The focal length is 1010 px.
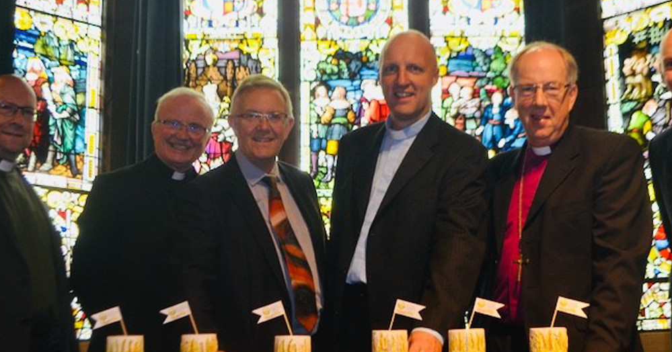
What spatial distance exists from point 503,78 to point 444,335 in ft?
12.1

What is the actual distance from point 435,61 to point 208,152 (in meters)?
3.08

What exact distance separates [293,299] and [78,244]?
41.5 inches

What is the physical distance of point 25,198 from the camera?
3679 millimetres

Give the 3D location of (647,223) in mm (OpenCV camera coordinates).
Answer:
(885, 135, 2849)

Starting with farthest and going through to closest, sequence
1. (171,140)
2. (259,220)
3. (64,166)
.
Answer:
1. (64,166)
2. (171,140)
3. (259,220)

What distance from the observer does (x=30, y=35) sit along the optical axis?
19.5 ft

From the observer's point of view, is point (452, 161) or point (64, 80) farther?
point (64, 80)

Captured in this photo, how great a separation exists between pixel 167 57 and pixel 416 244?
3.52 m

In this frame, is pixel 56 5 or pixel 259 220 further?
pixel 56 5

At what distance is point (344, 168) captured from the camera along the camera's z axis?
3.39 metres

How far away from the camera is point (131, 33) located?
6.27m

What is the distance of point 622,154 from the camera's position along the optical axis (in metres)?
2.92

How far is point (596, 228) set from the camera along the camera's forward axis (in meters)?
2.85

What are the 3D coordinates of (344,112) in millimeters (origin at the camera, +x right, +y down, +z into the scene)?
(51, -395, 6277)

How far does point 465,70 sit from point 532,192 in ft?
11.1

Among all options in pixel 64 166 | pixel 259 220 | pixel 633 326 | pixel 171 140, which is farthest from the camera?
pixel 64 166

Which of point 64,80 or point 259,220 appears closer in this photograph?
point 259,220

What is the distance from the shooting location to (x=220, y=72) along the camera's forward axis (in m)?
6.37

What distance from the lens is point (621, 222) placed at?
281 cm

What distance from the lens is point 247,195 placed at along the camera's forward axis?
3287 mm

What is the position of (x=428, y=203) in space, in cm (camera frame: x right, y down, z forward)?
(28, 9, 309)

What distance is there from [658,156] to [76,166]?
148 inches
